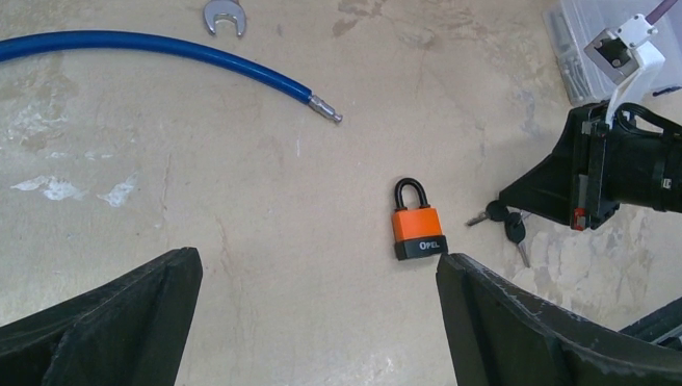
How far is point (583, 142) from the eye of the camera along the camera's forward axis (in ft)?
1.153

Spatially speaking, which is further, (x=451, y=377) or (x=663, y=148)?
(x=451, y=377)

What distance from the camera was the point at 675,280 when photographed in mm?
564

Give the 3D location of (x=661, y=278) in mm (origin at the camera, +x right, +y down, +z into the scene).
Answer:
(401, 107, 553)

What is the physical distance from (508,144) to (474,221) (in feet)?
0.344

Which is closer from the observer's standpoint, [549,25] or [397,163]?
[397,163]

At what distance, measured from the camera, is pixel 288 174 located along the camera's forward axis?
1.207 ft

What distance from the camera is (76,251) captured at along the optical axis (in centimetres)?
29.3

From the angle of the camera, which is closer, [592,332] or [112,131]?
[592,332]

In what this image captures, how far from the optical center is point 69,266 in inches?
11.42

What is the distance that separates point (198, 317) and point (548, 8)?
0.543 m

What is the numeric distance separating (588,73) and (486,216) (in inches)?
9.01

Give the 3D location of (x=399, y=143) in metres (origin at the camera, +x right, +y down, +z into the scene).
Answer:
(0.055, -0.047, 0.422)

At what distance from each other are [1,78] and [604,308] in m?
0.598

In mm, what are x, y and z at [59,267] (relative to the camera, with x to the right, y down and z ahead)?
(-182, 48, 288)

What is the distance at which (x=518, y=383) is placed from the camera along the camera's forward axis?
0.277 ft

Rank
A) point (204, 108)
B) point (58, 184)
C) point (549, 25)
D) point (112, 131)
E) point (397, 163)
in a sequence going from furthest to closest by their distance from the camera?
1. point (549, 25)
2. point (397, 163)
3. point (204, 108)
4. point (112, 131)
5. point (58, 184)

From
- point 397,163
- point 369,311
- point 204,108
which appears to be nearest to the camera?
point 204,108

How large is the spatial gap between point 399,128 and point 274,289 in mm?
190

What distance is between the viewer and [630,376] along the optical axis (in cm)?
5.3

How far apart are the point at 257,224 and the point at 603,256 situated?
1.338 feet

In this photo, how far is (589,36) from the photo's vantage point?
0.520 metres

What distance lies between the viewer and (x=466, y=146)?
1.500 ft
